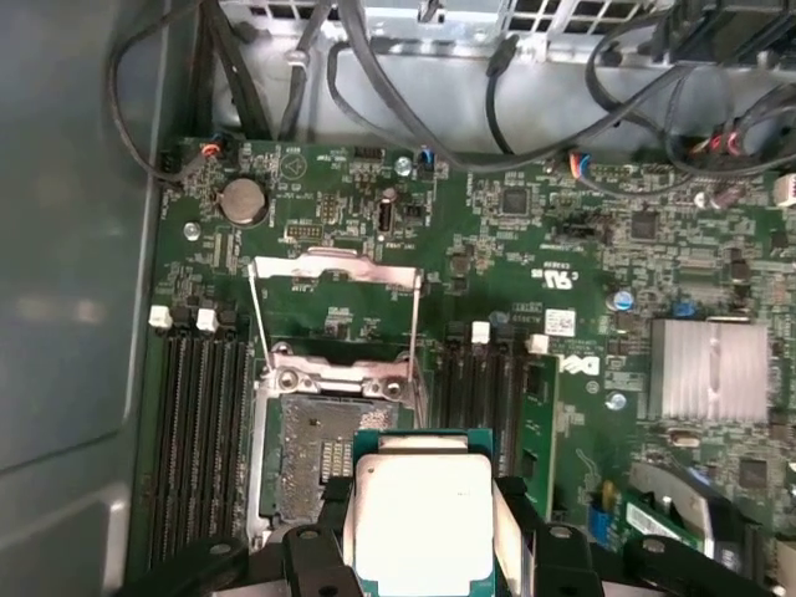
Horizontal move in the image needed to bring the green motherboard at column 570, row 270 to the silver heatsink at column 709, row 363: right.
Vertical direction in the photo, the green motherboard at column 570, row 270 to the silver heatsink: down.
